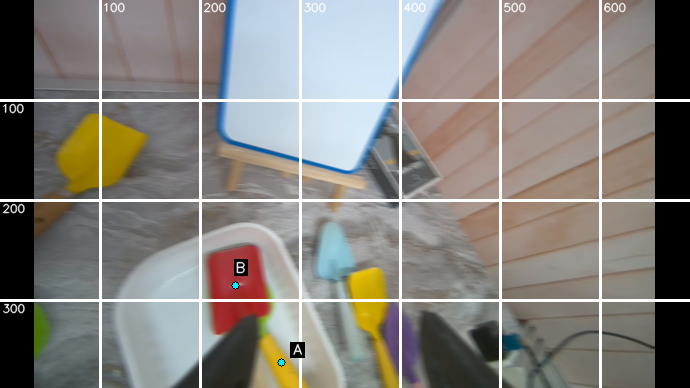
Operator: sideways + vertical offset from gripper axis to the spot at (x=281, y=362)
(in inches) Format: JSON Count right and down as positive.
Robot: {"right_in": -2.7, "down_in": 7.7}
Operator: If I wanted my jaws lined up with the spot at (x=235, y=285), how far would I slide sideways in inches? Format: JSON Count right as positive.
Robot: {"right_in": -5.2}
